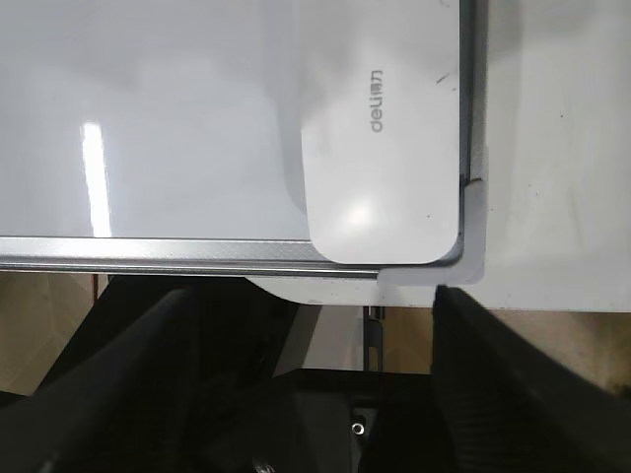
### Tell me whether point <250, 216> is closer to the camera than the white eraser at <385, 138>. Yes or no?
no

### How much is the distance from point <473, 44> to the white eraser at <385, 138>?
65 millimeters

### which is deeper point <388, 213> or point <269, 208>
My answer is point <269, 208>.

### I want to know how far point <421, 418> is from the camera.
That's 244 millimeters.

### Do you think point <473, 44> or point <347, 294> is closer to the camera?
Point <473, 44> is nearer.

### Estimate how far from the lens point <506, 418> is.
80 millimeters or so.

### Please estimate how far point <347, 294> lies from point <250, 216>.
Roughly 63 millimeters.

